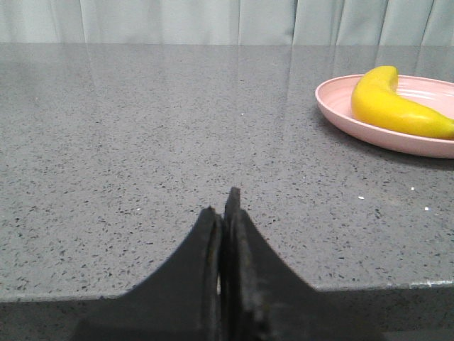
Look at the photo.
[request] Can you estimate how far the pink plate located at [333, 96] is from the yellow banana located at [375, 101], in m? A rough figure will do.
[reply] 0.08 meters
